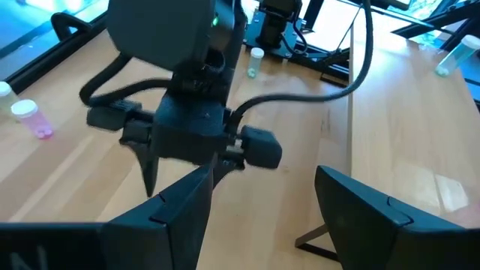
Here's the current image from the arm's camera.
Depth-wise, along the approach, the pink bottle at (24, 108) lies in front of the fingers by 22.5 centimetres.
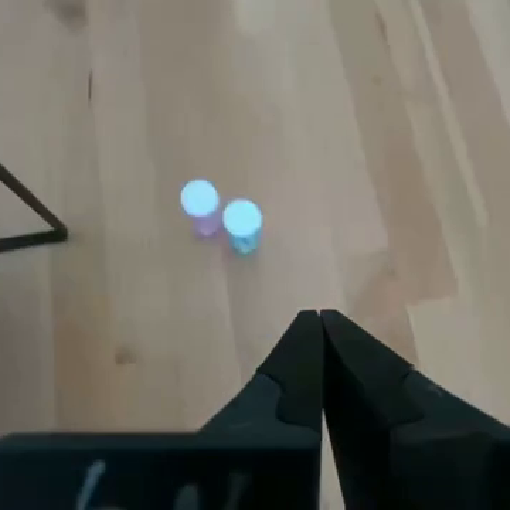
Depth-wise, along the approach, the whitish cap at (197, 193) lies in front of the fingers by 22.8 centimetres.
